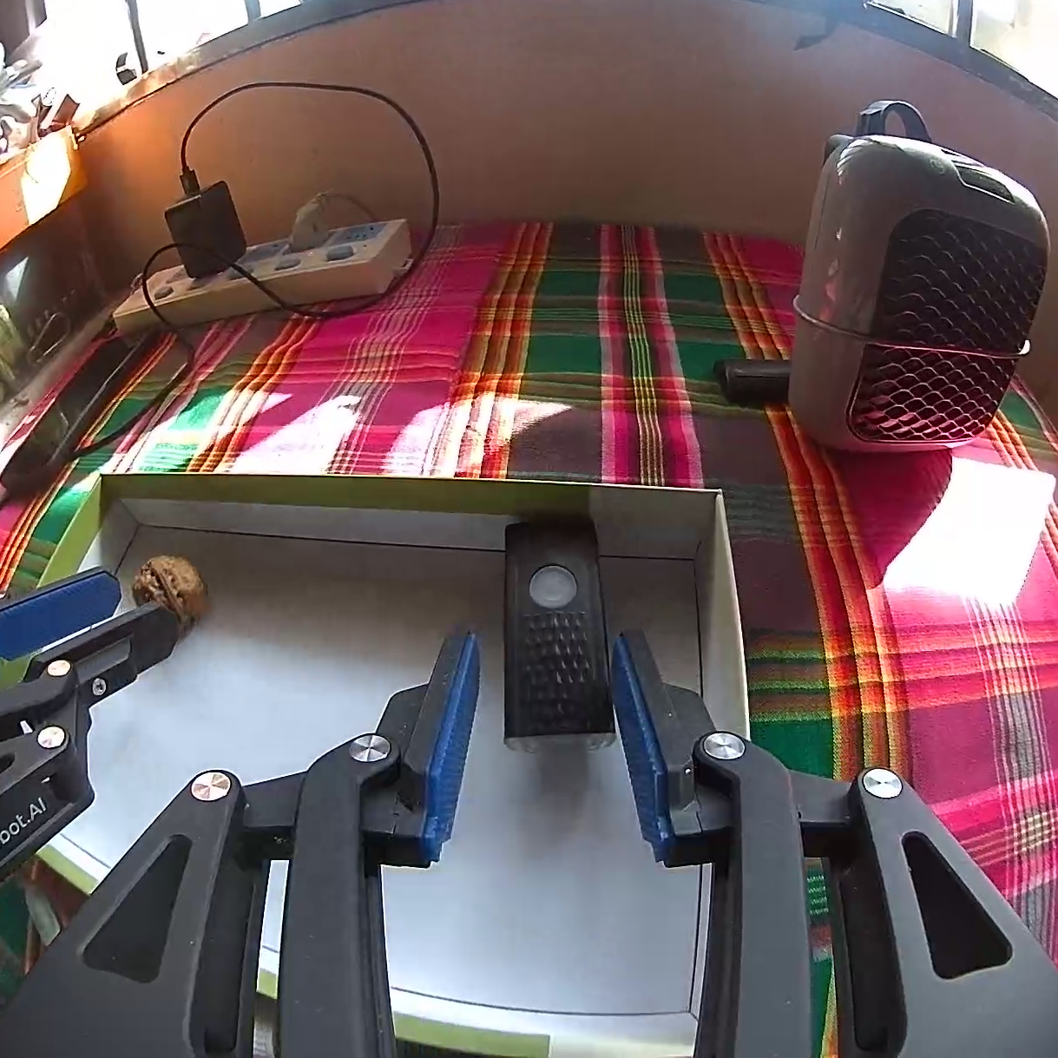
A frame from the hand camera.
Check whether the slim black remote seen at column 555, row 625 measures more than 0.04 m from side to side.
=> No.
